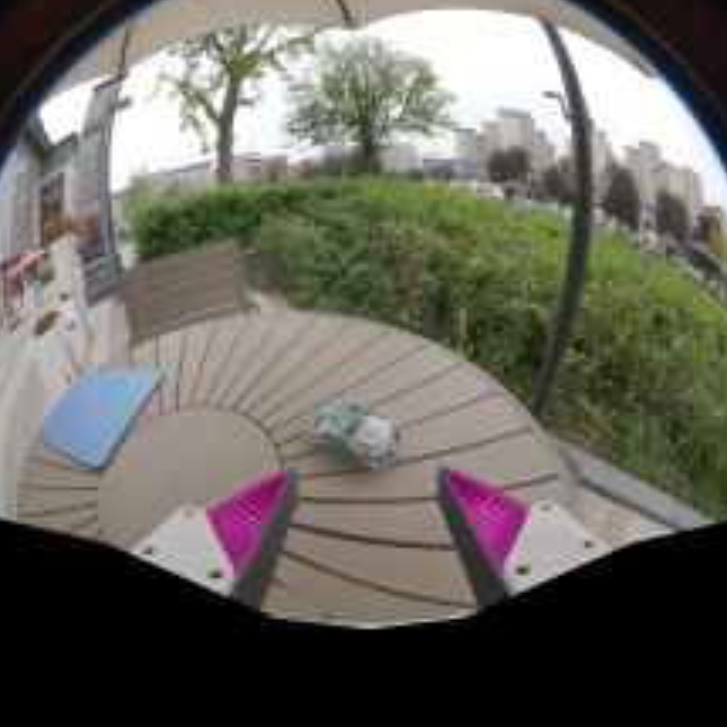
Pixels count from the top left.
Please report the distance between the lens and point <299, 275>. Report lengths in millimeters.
~2394 millimeters
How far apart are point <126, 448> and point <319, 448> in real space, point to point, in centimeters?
~26.2 centimeters
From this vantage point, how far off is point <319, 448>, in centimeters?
~29.5 centimeters
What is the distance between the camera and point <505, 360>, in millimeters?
~1381 millimeters
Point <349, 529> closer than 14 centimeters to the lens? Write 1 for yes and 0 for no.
0
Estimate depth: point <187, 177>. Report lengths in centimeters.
~356.8 centimeters
